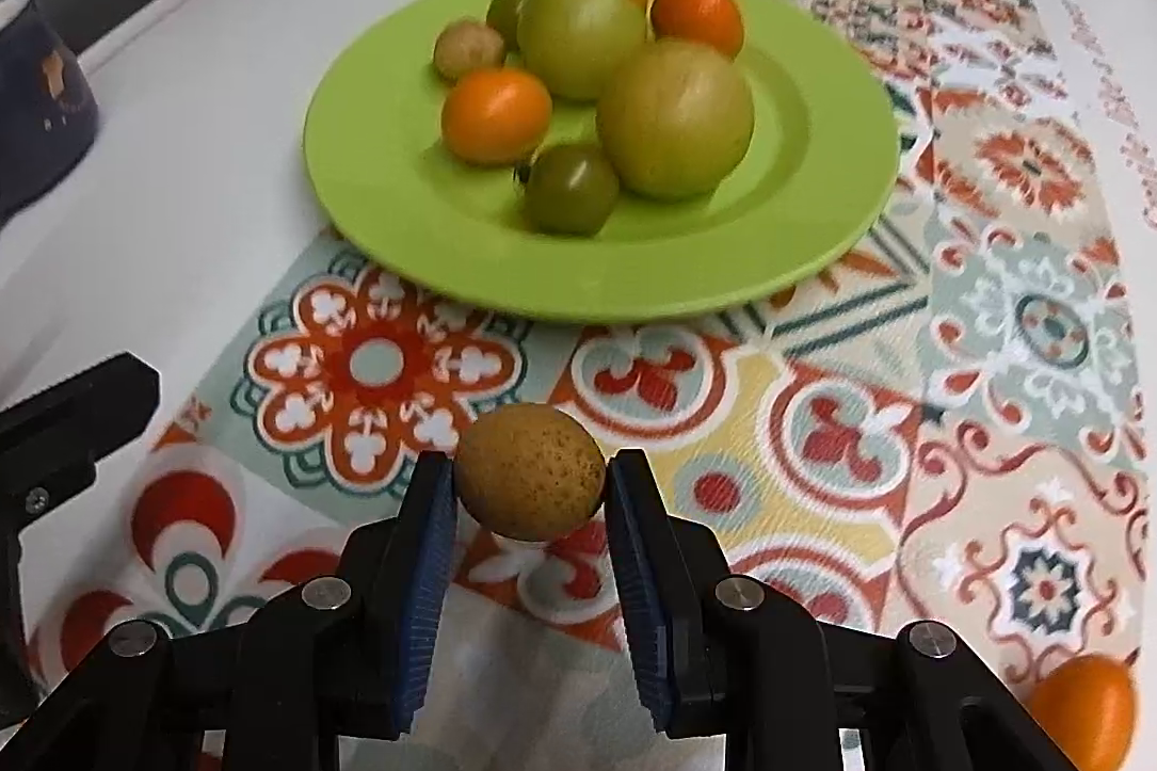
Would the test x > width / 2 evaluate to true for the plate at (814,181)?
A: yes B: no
A
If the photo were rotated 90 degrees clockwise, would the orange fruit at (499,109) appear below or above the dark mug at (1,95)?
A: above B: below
B
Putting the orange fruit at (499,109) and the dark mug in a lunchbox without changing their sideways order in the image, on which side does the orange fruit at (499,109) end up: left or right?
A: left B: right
B
